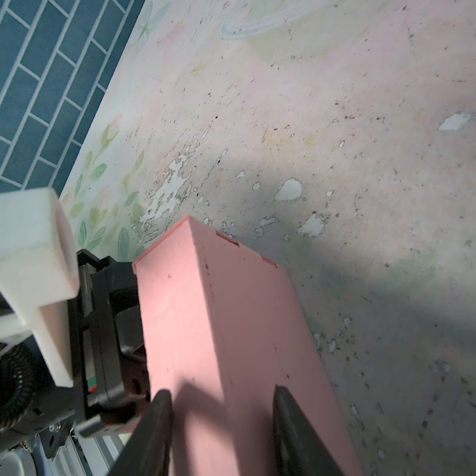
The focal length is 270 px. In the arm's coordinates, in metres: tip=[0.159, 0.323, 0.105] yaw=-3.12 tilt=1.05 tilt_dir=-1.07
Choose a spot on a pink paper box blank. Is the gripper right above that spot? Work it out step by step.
Pink paper box blank: at (227, 334)
Going straight down, the gripper lands at: (216, 403)
Gap right in the picture ≈ 0.006 m
Gap up in the picture ≈ 0.021 m
Picture right, in the arm's axes = (cos(yaw), sin(yaw)) = (cos(-3.12), sin(-3.12)) = (-1.000, -0.022)
Picture up, in the arm's axes = (-sin(yaw), cos(yaw)) = (0.022, -1.000)
Move = gap right × picture right + gap up × picture up = 0.006 × (-1.000, -0.022) + 0.021 × (0.022, -1.000) = (-0.006, -0.021) m
Goal = tip + move = (0.159, 0.323) + (-0.006, -0.021) = (0.153, 0.302) m
Distance to move = √((-0.006)² + (-0.021)²) = 0.022 m
Lined up (within 0.02 m)? 0.022 ≥ 0.02, so no
